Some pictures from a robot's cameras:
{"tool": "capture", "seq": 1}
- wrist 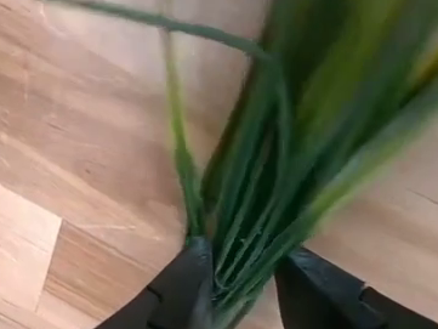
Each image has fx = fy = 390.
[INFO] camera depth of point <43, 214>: 122 mm
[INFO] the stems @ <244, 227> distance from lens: 105 mm
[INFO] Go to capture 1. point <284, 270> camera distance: 94 mm
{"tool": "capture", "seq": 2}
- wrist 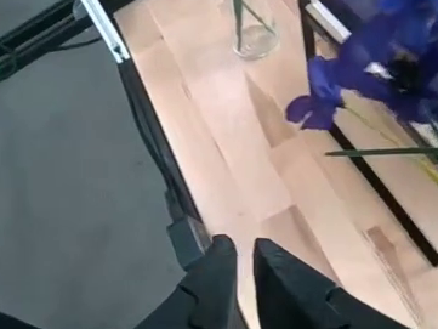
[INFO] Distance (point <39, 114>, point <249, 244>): 1679 mm
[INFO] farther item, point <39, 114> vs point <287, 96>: point <39, 114>
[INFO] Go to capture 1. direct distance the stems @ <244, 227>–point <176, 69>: 45 mm
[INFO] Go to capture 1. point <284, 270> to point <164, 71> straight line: 57 mm
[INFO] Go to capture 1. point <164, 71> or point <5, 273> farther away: point <5, 273>
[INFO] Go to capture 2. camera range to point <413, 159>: 389 mm
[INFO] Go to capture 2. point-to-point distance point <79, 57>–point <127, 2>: 1423 mm
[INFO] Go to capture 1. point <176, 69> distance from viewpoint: 99 mm
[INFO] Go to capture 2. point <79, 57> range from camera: 1914 mm
